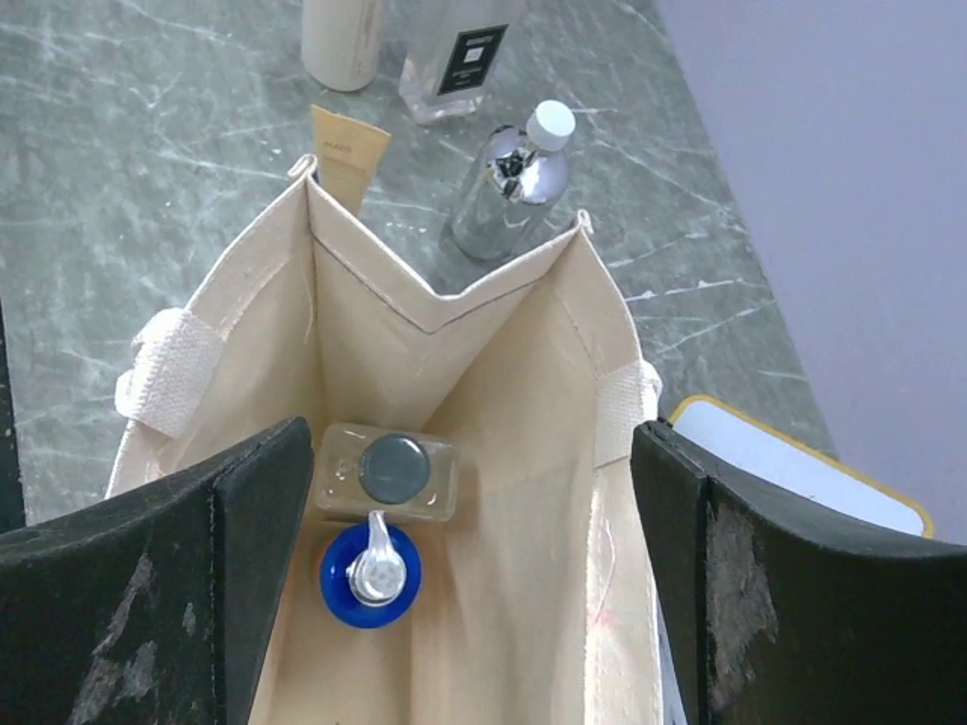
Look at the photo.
Determine whether the bottle seen at (515, 182) is wider than 5 in. Format: JSON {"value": false}
From where this photo was taken, how far away is the cream cylinder, in inches? Format: JSON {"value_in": 19.3}
